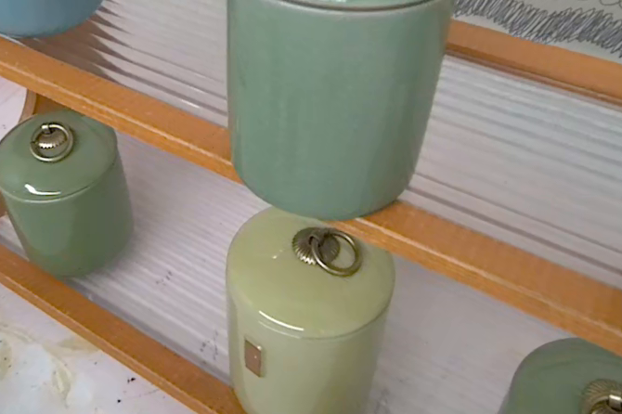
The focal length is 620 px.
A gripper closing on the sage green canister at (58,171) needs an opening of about 0.070 m.
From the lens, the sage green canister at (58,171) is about 0.354 m away.
